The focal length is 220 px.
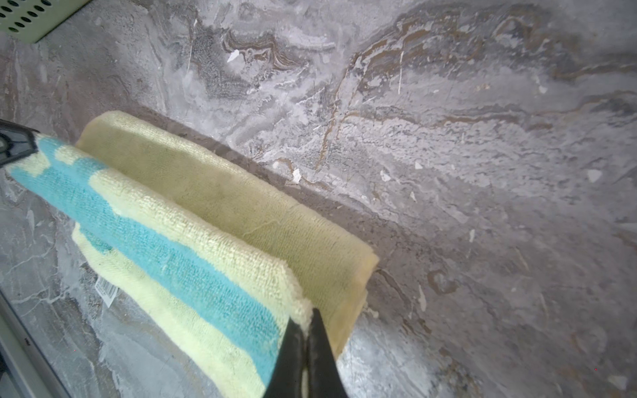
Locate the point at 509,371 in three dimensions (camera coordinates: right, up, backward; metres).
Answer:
(0.101, -0.081, -0.109)

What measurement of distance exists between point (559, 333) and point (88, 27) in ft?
1.60

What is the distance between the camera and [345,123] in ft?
0.49

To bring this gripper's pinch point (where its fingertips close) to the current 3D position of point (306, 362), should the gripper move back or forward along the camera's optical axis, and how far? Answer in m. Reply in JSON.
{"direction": "back", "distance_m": 0.022}

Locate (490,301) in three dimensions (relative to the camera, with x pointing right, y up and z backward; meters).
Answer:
(0.096, -0.051, -0.115)

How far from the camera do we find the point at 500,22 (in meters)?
0.13

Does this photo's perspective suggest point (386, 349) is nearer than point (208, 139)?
Yes

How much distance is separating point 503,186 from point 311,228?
106 millimetres

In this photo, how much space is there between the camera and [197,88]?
199 mm

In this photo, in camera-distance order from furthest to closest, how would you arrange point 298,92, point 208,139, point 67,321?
point 67,321 > point 208,139 > point 298,92

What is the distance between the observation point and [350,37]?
0.511 feet

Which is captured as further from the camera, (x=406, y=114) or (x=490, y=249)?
(x=406, y=114)

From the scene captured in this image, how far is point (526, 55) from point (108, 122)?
1.014 ft

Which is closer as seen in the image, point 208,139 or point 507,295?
point 507,295

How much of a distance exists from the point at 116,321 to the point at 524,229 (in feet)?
1.01

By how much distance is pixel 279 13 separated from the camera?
0.18 m

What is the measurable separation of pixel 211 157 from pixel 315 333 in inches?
5.52

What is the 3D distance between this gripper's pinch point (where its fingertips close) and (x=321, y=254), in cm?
3.8

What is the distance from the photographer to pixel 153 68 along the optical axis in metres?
0.22

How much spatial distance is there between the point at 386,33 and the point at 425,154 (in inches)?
3.21

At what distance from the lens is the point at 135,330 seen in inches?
7.54

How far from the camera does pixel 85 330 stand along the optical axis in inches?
8.36

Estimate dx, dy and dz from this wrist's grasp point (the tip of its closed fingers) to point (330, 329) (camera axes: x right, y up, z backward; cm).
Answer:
(1.4, -1.3, -1.8)

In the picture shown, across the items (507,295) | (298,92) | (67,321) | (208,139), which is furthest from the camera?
(67,321)

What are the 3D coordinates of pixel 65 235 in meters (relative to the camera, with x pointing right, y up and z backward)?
(-0.257, -0.041, -0.239)

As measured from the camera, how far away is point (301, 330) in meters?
0.08

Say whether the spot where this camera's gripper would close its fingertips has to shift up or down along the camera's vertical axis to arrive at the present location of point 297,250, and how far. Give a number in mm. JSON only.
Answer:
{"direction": "up", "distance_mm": 20}
